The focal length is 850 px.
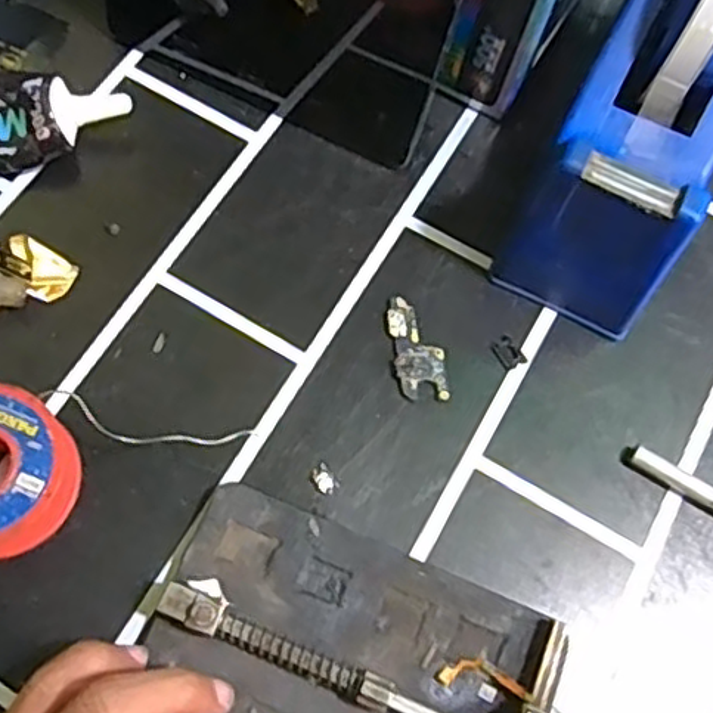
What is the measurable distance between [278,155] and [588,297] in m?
0.140

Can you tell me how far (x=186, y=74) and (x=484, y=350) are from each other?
17.7cm

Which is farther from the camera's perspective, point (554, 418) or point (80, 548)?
point (554, 418)

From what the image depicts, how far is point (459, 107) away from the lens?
0.375m

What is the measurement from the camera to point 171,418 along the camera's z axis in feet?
1.020

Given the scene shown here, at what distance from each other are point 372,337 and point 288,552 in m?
0.089

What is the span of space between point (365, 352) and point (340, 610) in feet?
0.316

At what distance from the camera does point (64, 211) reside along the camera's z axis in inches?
13.38

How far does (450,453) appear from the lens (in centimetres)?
31.9

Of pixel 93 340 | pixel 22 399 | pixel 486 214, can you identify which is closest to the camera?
pixel 22 399

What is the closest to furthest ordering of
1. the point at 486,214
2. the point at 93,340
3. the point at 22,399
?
1. the point at 22,399
2. the point at 93,340
3. the point at 486,214

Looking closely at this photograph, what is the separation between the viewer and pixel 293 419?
0.317 m

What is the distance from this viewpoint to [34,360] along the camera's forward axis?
31.4cm

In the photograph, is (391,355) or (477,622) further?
(391,355)

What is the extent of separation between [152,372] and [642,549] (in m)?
0.190

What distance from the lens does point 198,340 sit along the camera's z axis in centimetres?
32.5

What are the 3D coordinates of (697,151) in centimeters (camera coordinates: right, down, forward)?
(12.7, -7.7, 32.2)

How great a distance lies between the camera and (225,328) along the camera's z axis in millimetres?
328

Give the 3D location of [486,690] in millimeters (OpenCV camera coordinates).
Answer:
(42, 108, 283)

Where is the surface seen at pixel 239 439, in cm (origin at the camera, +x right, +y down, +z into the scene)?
(-4.3, 3.0, 31.1)

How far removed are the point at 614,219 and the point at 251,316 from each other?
5.44 inches

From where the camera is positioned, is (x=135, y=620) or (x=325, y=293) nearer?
(x=135, y=620)

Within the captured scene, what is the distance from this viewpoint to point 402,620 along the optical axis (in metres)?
0.288
